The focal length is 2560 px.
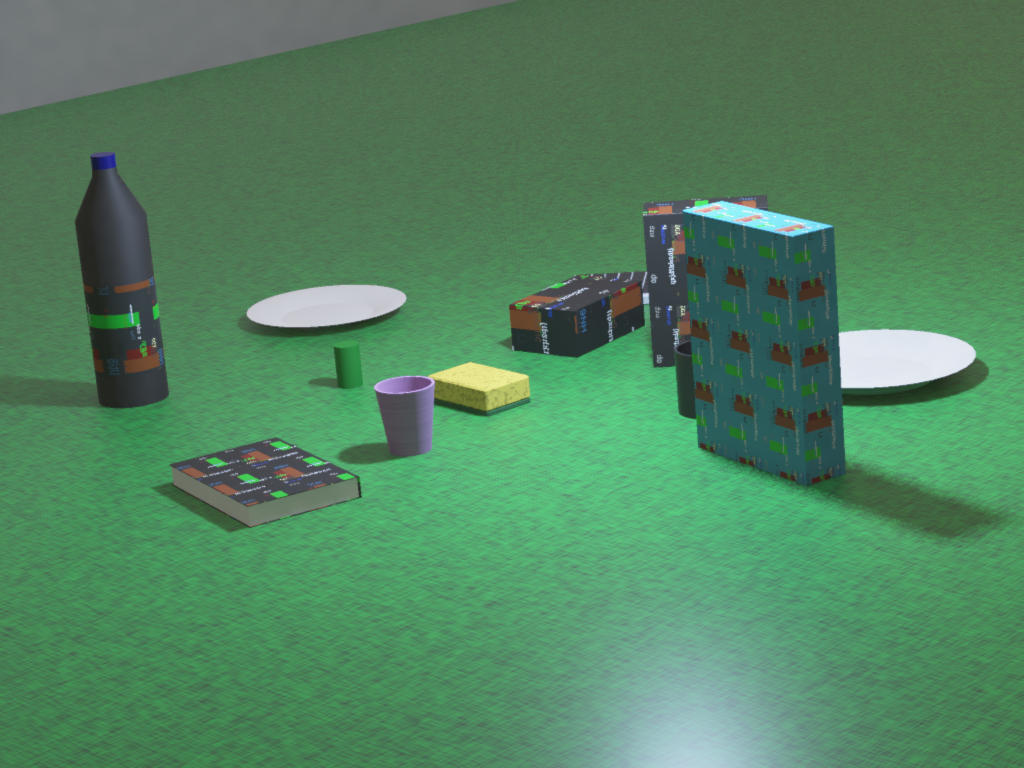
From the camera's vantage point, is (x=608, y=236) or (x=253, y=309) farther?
(x=608, y=236)

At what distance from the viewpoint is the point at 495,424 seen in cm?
297.0

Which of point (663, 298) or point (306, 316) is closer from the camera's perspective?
point (663, 298)

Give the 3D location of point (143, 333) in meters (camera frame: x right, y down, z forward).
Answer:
(-0.454, -0.062, 3.146)

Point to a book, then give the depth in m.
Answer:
(265, 482), 2.753 m

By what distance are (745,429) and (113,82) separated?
312.3 cm

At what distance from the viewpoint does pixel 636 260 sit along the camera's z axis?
12.069 ft

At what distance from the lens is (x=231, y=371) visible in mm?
3286

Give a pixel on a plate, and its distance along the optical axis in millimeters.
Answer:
(326, 307), 3549 millimeters

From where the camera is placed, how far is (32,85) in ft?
17.79

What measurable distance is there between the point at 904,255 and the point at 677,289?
0.59 m

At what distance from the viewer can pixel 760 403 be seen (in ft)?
8.88

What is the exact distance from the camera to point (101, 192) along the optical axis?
3.11 meters

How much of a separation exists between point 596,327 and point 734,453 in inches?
20.17

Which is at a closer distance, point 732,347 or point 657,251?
point 732,347

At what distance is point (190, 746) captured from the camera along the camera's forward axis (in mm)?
2159

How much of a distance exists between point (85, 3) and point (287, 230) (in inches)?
64.34

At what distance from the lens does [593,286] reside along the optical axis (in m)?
3.31

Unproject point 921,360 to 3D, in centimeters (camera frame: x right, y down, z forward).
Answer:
(49.0, -2.8, 305.8)
